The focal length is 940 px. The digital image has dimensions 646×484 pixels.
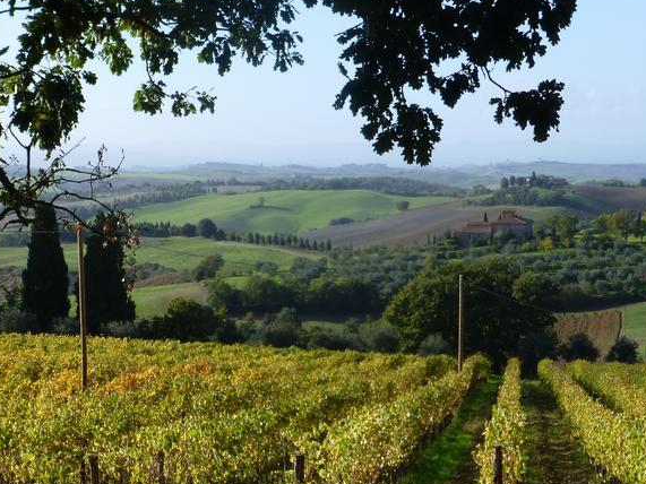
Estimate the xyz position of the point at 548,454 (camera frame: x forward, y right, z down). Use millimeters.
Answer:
(26257, 6393, 6016)

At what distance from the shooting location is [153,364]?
35870 millimetres

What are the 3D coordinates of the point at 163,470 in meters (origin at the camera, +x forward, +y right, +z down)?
(14.52, -2.49, 3.58)

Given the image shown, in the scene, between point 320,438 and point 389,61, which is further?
point 320,438

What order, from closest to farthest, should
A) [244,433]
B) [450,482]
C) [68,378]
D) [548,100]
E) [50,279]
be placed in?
[548,100]
[244,433]
[450,482]
[68,378]
[50,279]

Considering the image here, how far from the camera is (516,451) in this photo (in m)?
16.7

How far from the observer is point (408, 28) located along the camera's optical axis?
7929 mm

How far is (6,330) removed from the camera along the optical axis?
5654 centimetres

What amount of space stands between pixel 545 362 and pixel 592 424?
4244cm

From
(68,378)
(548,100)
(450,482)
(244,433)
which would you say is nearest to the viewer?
(548,100)

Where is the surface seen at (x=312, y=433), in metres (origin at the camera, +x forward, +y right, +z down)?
(18.76, -0.20, 3.87)

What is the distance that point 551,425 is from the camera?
1303 inches

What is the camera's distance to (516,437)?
18.3 m

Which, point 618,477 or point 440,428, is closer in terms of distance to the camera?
point 618,477

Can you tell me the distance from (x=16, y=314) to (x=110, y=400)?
123 feet

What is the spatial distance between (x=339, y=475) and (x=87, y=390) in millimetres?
13434

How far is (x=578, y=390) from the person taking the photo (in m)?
34.1

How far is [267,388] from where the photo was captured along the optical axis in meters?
28.3

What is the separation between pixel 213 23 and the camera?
8998 millimetres

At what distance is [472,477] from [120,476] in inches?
380

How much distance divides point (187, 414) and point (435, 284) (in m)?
57.9

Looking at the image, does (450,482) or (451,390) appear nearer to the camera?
(450,482)

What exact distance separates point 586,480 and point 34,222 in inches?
691
